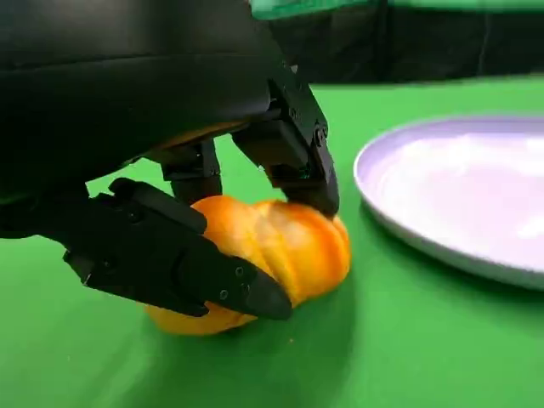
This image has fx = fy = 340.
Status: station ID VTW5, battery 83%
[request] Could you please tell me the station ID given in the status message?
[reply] VTW5
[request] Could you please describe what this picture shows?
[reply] A black robotic gripper is closed around an orange, bread-like object on a bright green surface, with a pale plate to the right and a dark background behind.
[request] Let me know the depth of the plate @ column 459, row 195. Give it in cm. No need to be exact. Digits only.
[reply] 23
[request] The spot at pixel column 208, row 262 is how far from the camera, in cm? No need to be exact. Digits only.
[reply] 11
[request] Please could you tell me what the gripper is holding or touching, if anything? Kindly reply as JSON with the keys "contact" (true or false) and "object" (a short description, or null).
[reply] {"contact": true, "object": "orange, bread-like object with ridges"}
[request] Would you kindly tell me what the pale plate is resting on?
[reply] The pale plate is on a green surface.
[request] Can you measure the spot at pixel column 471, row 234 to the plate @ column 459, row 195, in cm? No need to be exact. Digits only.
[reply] 4
